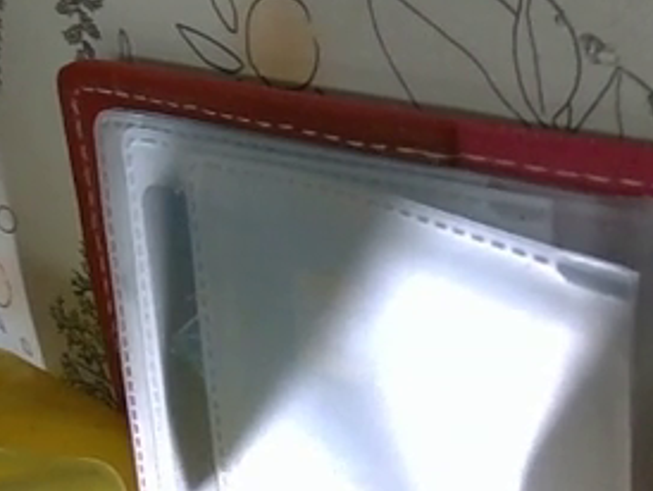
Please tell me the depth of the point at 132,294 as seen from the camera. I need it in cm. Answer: roughly 12 cm
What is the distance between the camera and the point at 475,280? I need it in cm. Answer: roughly 8 cm
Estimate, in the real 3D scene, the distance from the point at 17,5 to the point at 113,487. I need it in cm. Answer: roughly 7 cm
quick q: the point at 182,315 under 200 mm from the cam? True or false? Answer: true
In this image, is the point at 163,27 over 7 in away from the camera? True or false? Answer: false
